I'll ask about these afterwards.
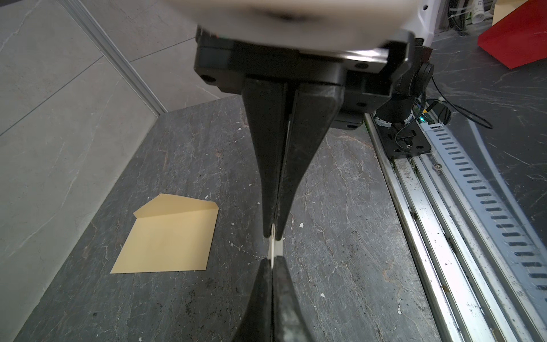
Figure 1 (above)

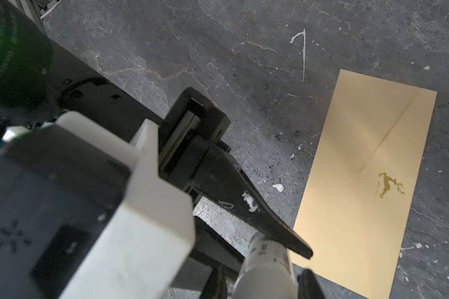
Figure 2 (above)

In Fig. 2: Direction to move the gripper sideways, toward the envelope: right.
